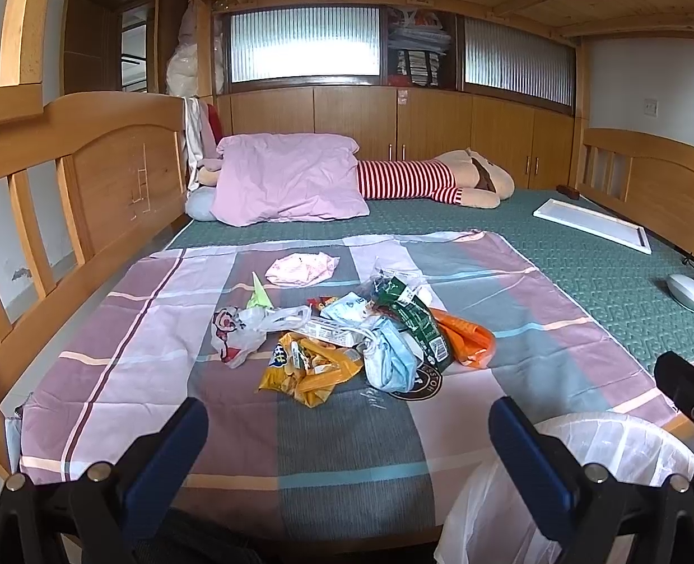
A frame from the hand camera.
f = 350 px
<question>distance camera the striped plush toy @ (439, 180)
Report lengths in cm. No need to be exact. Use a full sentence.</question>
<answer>The z-distance from the camera to the striped plush toy @ (439, 180) is 125 cm.</answer>
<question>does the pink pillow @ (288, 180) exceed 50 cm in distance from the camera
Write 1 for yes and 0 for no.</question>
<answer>1</answer>
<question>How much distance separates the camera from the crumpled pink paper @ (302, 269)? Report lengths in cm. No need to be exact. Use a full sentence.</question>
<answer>Looking through the camera, the crumpled pink paper @ (302, 269) is about 64 cm away.</answer>
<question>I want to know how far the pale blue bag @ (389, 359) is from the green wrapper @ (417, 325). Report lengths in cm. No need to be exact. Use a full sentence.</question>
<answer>A straight line from the pale blue bag @ (389, 359) to the green wrapper @ (417, 325) would be 6 cm long.</answer>
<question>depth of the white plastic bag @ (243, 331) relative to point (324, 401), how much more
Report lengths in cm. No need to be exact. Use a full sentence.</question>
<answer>From the viewpoint, the white plastic bag @ (243, 331) is farther than point (324, 401) by approximately 6 cm.</answer>
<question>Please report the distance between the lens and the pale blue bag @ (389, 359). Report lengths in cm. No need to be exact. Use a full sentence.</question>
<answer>The range from the camera to the pale blue bag @ (389, 359) is 40 cm.</answer>
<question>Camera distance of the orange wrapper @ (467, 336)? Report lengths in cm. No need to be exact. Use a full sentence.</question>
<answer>The camera's distance to the orange wrapper @ (467, 336) comes out to 43 cm.</answer>
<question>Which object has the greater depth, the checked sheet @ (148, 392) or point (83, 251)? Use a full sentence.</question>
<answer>Of the checked sheet @ (148, 392) and point (83, 251), the more remote from the camera is point (83, 251).</answer>
